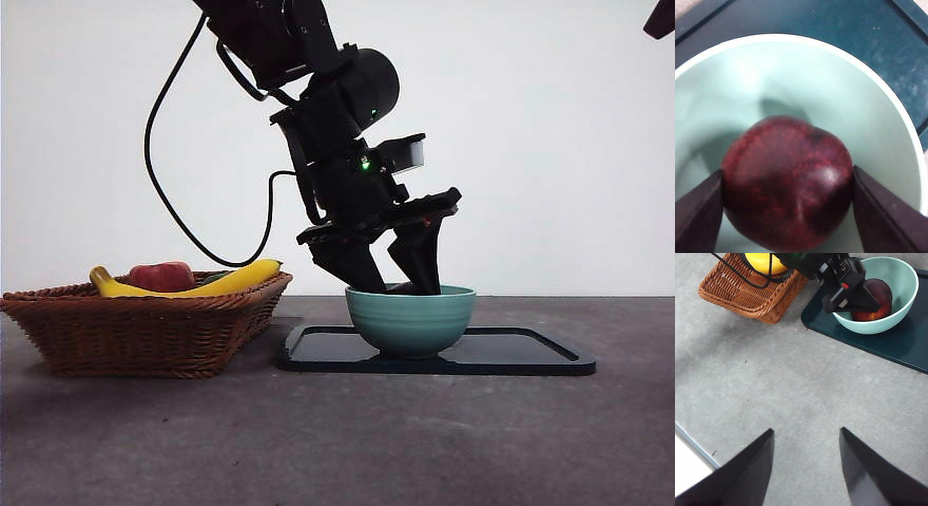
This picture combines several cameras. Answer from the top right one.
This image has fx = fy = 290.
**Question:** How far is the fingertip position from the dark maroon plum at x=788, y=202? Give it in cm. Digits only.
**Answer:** 2.3

